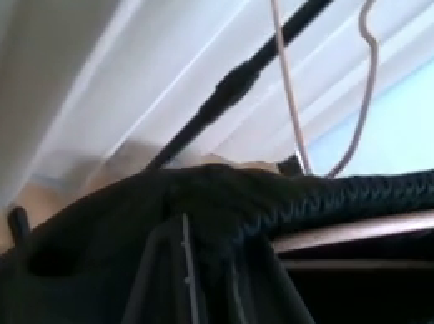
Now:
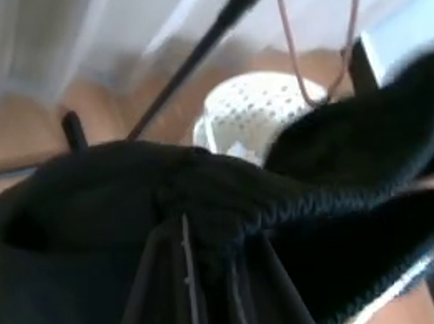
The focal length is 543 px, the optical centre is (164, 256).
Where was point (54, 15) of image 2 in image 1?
[13, 109]
